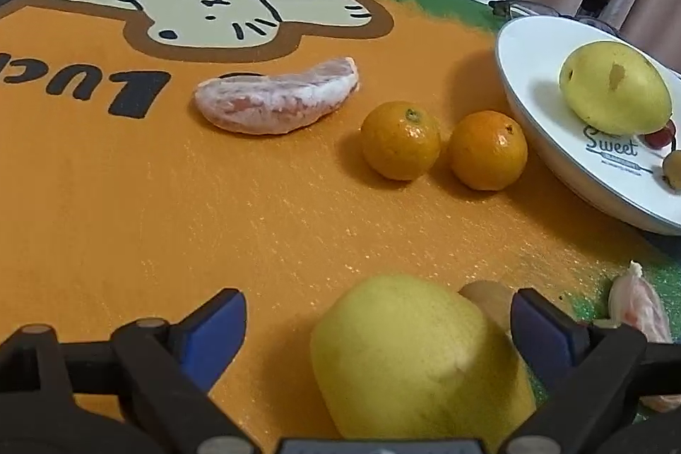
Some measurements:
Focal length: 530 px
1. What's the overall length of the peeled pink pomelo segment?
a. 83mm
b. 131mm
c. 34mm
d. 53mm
a
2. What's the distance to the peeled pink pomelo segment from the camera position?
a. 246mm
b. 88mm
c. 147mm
a
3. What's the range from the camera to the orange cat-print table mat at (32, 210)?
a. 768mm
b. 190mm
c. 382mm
b
